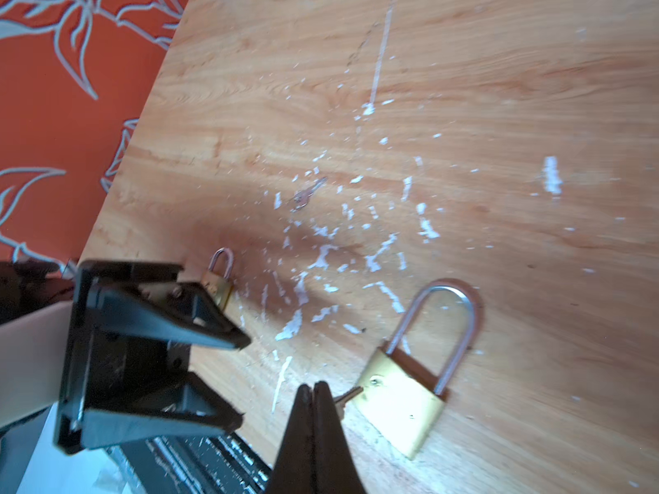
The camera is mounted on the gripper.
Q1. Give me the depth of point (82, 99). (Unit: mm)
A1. ~541 mm

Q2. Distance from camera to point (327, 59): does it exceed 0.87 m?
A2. No

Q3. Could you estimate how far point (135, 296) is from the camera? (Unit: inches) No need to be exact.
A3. ~6 in

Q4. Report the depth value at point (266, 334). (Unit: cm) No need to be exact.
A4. ~29 cm

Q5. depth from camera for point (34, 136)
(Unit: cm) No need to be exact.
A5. ~50 cm

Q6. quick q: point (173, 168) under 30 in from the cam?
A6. Yes

